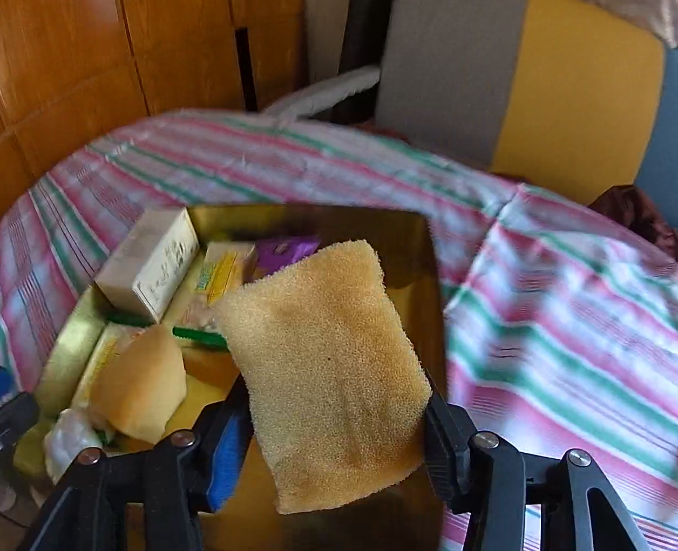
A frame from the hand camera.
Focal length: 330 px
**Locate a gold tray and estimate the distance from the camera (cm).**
(420, 254), 27.4 centimetres

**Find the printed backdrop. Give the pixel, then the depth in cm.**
This photo doesn't show any printed backdrop.

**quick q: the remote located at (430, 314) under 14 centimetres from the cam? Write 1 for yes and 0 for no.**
There isn't a remote in this view.

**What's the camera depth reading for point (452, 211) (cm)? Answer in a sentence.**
The range from the camera to point (452, 211) is 34.3 centimetres.

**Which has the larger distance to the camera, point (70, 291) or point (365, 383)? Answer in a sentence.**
Of point (70, 291) and point (365, 383), the one sitting further away is point (70, 291).

